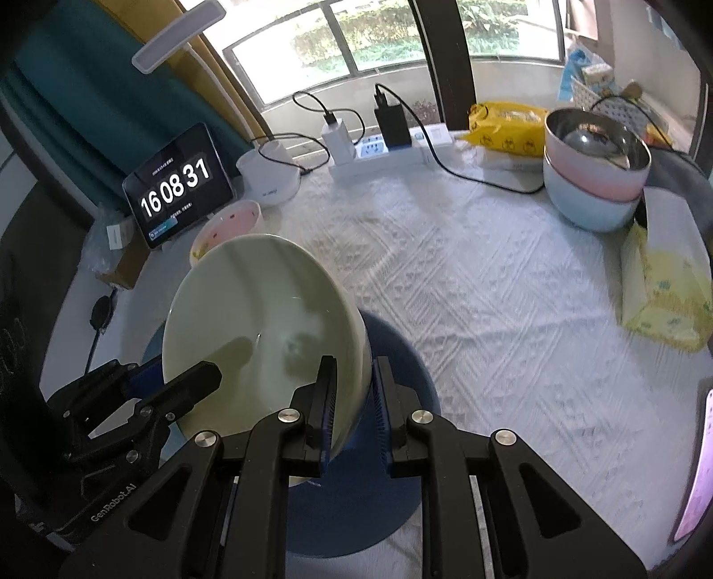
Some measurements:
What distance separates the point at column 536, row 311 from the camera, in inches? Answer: 7.9 in
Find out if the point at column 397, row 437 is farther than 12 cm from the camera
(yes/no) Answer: no
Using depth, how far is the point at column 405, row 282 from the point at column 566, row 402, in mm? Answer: 188 mm
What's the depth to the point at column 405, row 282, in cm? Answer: 26.5 cm
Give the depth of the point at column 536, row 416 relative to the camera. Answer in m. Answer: 0.160 m
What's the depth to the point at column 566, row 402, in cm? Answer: 15.4 cm
